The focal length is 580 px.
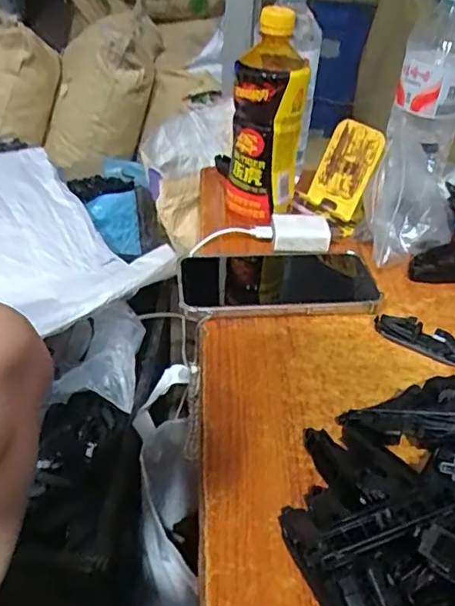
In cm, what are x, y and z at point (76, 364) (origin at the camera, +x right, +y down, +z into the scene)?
(-21.7, 8.9, 83.6)

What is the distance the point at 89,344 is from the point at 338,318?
1.599 ft

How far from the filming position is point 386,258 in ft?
1.722

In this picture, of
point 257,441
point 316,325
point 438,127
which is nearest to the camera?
point 257,441

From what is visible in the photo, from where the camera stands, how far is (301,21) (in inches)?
21.92

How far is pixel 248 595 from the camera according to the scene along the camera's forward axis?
0.932ft

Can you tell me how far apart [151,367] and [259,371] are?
48.2cm

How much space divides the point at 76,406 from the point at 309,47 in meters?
0.541

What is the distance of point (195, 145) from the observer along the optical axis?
37.58 inches

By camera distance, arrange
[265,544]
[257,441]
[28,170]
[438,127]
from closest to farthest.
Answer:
1. [265,544]
2. [257,441]
3. [438,127]
4. [28,170]

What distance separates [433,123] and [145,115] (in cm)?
98.7

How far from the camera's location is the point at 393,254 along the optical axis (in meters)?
0.534

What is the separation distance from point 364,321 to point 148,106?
111.1 centimetres

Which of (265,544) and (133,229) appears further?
(133,229)

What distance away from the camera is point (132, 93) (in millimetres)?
1328

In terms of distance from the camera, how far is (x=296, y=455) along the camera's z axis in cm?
35.7

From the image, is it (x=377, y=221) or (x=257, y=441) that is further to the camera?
(x=377, y=221)

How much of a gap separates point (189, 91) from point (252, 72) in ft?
2.911

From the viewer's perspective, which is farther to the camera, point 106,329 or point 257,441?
point 106,329

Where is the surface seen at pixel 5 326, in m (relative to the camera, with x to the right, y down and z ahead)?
(-0.146, 0.016, 0.384)

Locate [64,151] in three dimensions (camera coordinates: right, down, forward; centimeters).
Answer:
(-40.2, -37.3, 143.7)

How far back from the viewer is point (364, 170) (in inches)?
21.71

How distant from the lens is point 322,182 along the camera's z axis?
58.6 centimetres
